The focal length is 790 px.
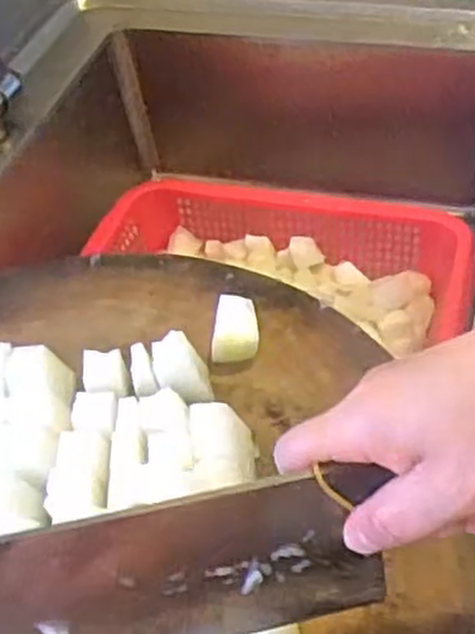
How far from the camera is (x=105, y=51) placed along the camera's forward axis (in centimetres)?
101.5

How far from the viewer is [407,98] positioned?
1.043 metres

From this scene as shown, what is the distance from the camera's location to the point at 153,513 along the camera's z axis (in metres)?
0.294

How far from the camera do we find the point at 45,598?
315 millimetres

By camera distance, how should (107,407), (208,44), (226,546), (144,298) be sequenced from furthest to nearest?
(208,44) > (144,298) > (107,407) > (226,546)

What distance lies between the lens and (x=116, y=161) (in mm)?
1108

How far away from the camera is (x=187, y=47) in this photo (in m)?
1.027

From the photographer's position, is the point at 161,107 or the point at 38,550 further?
the point at 161,107

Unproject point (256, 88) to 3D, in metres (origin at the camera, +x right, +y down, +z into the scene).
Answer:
(0.026, -0.310, 1.074)

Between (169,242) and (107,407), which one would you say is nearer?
(107,407)

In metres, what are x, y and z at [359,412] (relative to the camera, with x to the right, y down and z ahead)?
(0.043, 0.034, 0.278)

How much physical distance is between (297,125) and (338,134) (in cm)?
6.0

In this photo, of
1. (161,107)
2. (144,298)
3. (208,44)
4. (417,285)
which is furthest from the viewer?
(161,107)

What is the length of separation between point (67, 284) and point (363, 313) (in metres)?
0.423

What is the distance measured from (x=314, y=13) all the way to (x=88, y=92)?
0.301 metres

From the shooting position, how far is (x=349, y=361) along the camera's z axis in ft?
1.627

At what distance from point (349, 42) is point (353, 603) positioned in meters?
0.769

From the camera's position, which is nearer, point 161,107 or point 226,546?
point 226,546

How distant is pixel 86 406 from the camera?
46.7 centimetres

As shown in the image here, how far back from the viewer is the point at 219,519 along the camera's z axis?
11.81 inches

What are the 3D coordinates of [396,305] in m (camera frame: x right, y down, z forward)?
(0.183, -0.013, 0.902)

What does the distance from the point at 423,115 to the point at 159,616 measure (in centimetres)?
88.9

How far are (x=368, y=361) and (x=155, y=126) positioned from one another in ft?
2.464
